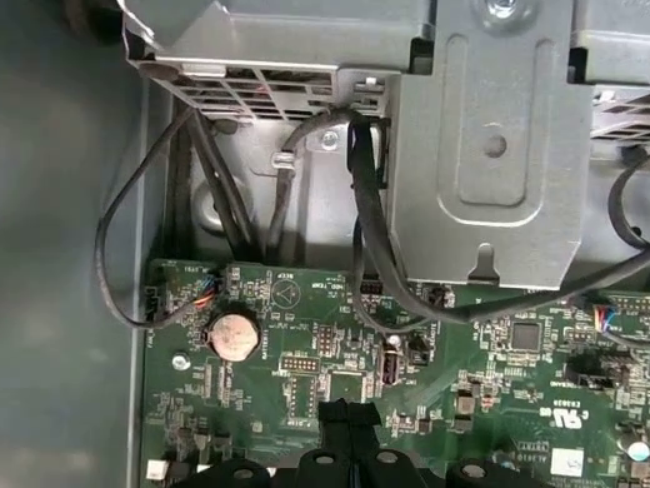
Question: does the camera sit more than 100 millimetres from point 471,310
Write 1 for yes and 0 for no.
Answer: 1

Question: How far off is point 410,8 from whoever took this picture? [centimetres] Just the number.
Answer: 12.7

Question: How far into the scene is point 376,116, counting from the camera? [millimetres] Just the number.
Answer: 164

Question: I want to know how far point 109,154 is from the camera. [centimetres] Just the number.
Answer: 17.8

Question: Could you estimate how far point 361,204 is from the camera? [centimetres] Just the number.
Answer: 14.0

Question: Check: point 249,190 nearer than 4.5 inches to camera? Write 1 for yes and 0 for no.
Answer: 0

